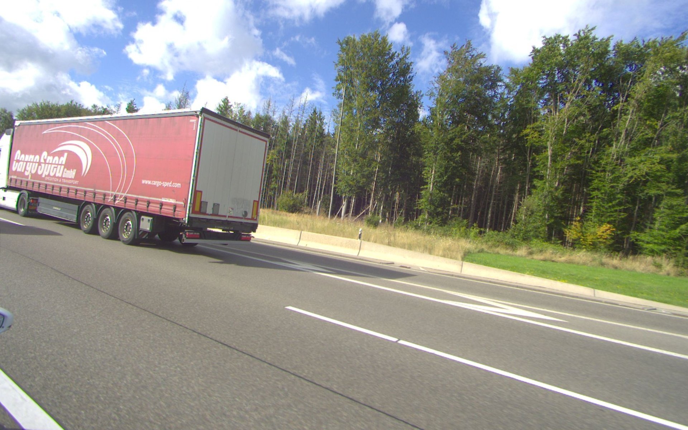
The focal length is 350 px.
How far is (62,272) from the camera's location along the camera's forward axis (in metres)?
6.25

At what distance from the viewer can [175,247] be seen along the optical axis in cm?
1186

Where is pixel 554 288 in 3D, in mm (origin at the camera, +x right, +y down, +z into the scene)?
(8175, 2422, 13860)

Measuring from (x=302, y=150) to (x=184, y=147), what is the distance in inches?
2564

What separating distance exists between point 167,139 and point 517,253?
25410 millimetres

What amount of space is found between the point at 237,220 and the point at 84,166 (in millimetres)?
7260

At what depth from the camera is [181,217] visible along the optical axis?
30.8 ft

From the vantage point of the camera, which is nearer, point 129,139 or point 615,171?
point 129,139

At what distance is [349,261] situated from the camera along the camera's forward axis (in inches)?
592

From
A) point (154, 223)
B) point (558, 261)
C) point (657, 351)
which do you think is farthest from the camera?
point (558, 261)

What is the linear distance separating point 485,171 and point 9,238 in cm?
7788

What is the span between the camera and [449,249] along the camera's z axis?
20.6 metres

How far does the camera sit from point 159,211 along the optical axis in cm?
990

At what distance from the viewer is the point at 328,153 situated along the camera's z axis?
71.4 m

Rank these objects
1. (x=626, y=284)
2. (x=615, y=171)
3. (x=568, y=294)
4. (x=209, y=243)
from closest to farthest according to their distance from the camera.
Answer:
(x=209, y=243), (x=568, y=294), (x=626, y=284), (x=615, y=171)

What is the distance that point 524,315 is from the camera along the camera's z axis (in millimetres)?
8154

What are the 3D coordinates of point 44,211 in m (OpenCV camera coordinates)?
(-12.23, -0.50, 14.37)

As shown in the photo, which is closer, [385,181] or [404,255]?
[404,255]

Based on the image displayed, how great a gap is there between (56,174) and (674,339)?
1963 cm

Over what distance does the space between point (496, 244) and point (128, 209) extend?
27418 mm

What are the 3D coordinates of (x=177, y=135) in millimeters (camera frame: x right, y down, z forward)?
(-4649, -2366, 9754)

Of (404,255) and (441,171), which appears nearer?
(404,255)

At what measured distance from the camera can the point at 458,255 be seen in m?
18.9
